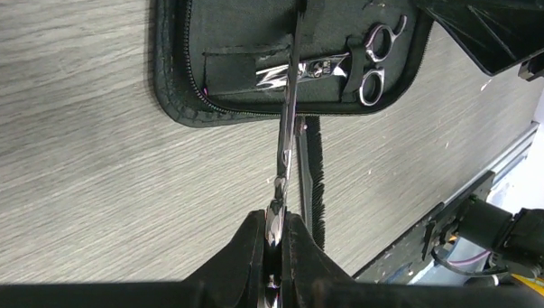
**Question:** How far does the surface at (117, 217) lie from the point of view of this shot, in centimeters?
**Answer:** I'd say 18.8 centimeters.

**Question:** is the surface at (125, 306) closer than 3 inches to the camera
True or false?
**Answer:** True

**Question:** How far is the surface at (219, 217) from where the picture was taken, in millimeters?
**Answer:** It's 236 millimeters away.

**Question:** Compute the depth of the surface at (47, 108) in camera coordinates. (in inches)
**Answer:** Looks like 5.9 inches.

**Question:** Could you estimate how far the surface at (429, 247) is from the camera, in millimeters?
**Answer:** It's about 542 millimeters away.

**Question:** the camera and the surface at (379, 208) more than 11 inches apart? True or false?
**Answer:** True

